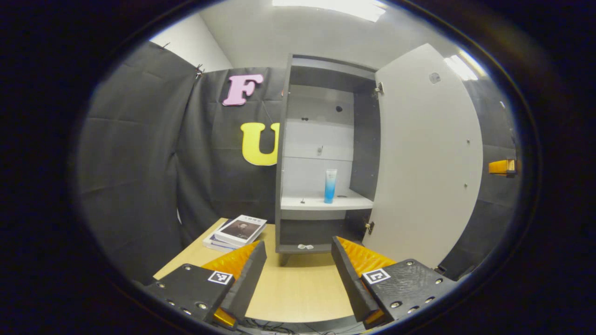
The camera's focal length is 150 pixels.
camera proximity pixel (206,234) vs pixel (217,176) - Pixel (206,234).
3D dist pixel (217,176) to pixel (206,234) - 50cm.
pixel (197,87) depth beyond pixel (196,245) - 36cm.
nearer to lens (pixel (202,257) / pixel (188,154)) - Pixel (202,257).
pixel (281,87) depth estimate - 106cm.
